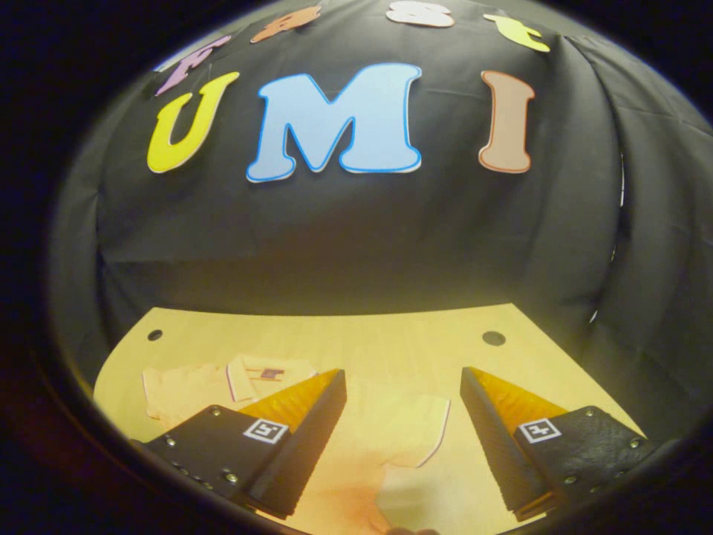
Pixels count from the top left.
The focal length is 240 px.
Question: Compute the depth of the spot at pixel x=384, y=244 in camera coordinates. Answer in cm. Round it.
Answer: 50 cm

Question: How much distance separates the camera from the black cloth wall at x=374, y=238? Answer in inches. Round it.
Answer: 19 in

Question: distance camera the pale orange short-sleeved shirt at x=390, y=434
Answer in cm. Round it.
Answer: 25 cm

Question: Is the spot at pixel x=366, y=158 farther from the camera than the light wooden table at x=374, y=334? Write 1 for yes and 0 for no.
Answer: 0

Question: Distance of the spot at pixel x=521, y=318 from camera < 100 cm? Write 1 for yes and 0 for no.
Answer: 1

